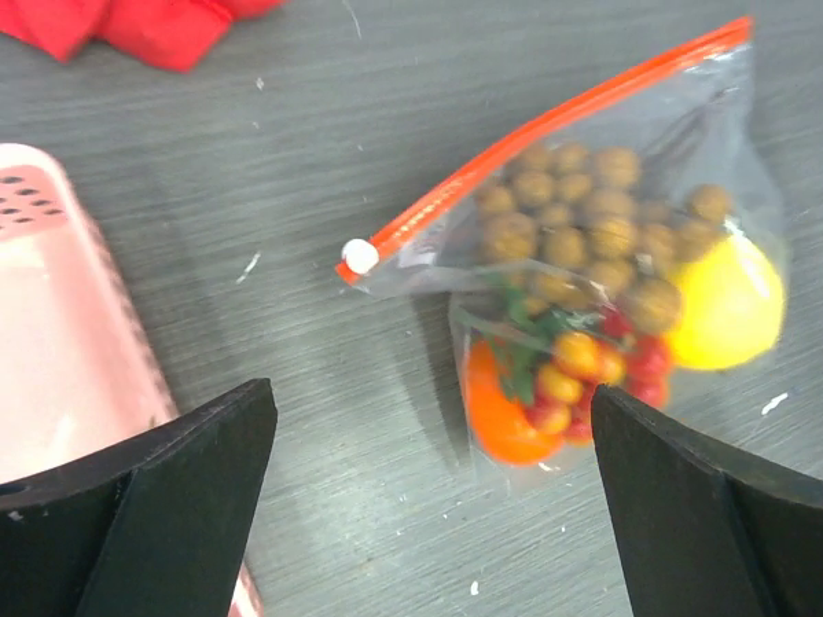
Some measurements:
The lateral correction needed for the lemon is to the right.
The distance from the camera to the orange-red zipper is 28.6 cm.
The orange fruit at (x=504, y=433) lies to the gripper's right.
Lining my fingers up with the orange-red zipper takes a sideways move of 10.5 cm right.
